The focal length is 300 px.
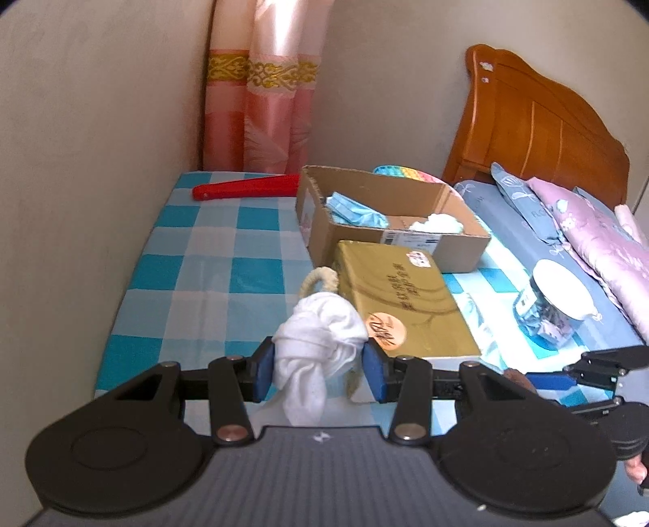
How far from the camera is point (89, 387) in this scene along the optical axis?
16.8 centimetres

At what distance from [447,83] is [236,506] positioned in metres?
1.378

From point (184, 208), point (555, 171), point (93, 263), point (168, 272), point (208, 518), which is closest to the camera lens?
point (208, 518)

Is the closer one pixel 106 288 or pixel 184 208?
pixel 106 288

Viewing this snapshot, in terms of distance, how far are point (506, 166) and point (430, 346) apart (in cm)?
126.5

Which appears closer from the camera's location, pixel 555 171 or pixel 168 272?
pixel 168 272

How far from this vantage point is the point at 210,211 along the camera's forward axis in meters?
0.388

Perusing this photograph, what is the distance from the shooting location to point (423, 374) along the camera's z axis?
0.088 metres

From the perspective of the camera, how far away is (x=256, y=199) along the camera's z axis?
1.417 ft

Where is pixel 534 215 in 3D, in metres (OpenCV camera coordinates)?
(0.771, -0.206, 0.879)

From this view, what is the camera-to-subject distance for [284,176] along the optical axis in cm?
46.6

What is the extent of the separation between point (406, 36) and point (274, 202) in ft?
3.260

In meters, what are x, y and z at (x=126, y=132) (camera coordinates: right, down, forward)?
(-0.186, -0.134, 0.223)

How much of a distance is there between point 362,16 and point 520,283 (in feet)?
3.454

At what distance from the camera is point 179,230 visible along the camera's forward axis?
1.131ft

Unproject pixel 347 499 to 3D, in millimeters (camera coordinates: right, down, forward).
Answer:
(5, 39, 41)

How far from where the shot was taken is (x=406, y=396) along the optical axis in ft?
0.248

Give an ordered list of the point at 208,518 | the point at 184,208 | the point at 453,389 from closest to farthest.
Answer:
the point at 208,518 < the point at 453,389 < the point at 184,208

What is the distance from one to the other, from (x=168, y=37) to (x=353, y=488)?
1.428 ft

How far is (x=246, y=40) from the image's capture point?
441 mm

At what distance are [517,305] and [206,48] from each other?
0.698 m

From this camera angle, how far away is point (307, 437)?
0.058 m

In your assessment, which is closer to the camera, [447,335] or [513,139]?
[447,335]
